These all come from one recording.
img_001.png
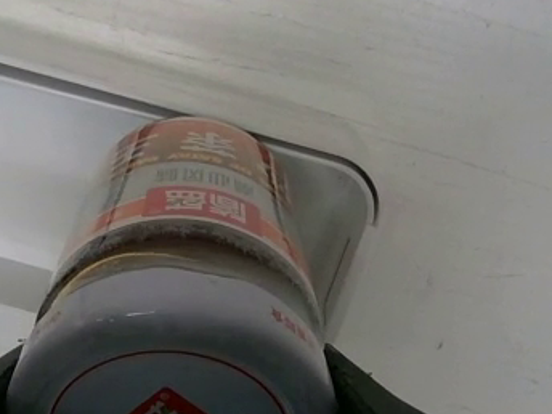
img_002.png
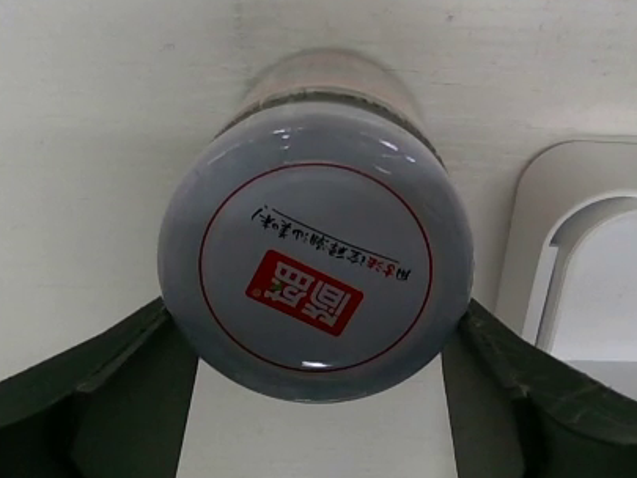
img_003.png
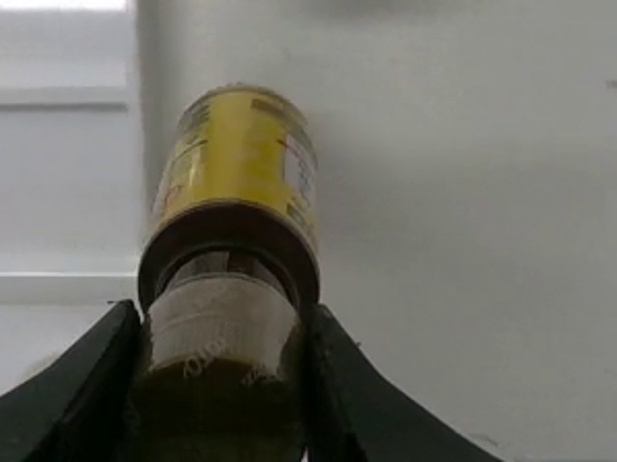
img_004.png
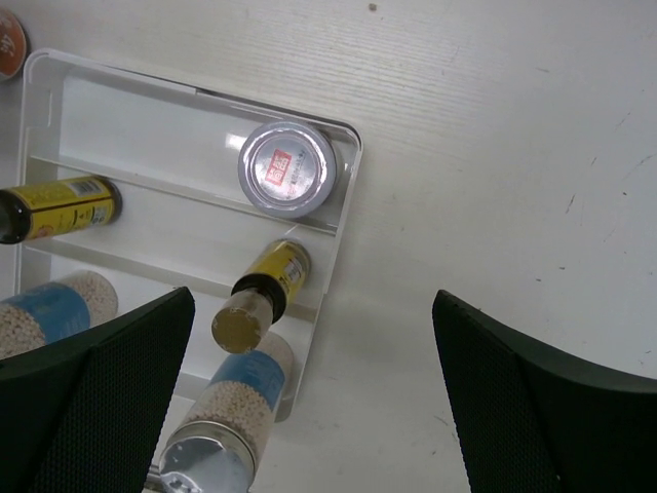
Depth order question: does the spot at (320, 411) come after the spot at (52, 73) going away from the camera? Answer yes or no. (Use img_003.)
No
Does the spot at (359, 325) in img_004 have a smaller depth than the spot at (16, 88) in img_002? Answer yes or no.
No
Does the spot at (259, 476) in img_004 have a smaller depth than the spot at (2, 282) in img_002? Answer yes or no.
No
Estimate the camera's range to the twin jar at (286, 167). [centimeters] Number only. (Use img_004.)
25.2
